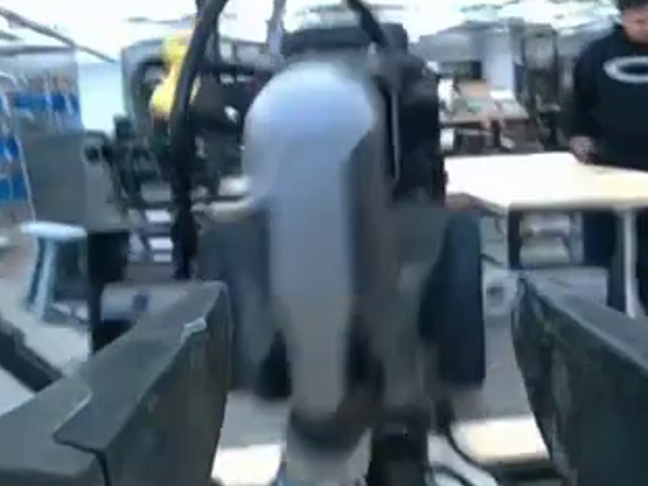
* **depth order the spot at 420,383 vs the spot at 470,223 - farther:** the spot at 470,223
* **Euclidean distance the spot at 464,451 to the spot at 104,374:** 0.63 m
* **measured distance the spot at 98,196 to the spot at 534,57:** 3.49 m
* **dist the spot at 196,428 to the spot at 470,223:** 0.14 m
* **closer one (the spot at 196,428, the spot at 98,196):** the spot at 196,428
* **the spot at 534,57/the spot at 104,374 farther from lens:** the spot at 534,57
